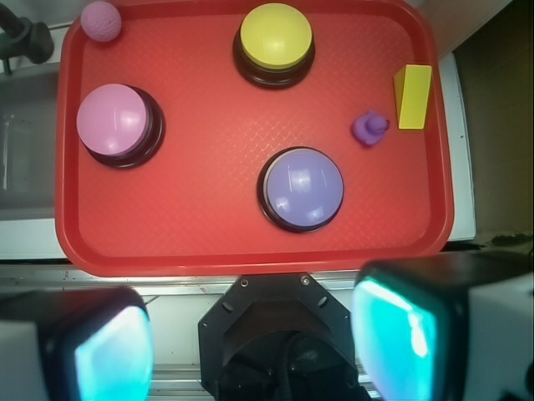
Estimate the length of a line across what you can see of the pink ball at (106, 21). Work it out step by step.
Physical span ≈ 4.1 cm
Edge pixels: (80, 21), (121, 21)
Span in the image = 121 − 80 = 41 px
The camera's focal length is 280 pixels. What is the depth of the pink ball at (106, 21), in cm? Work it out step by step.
Distance from the camera = focal length × physical span / span in the image = 280 × 4.1 / 41 = 28.0 cm
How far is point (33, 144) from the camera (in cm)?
29.6
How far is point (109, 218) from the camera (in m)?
0.283
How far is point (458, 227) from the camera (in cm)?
30.6
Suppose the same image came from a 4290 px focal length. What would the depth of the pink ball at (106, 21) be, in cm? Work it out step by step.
Distance from the camera = focal length × physical span / span in the image = 4290 × 4.1 / 41 = 429.0 cm
